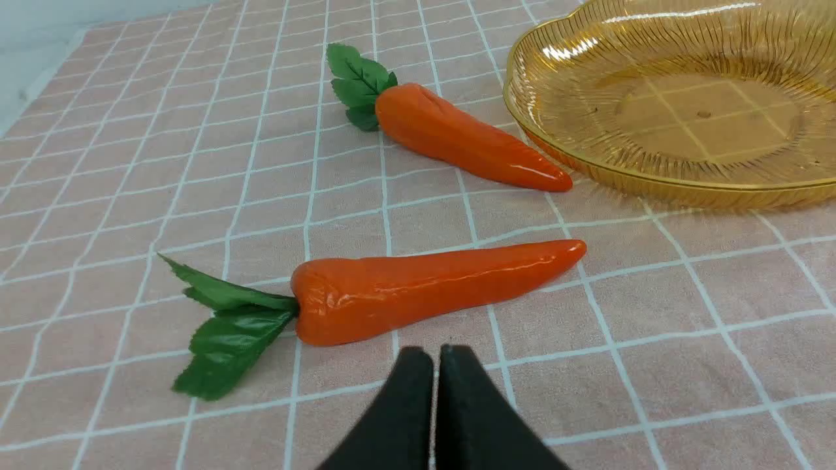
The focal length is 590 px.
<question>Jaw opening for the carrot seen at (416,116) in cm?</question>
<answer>3.4 centimeters</answer>
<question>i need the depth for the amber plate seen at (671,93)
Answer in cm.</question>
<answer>39.8 centimeters</answer>
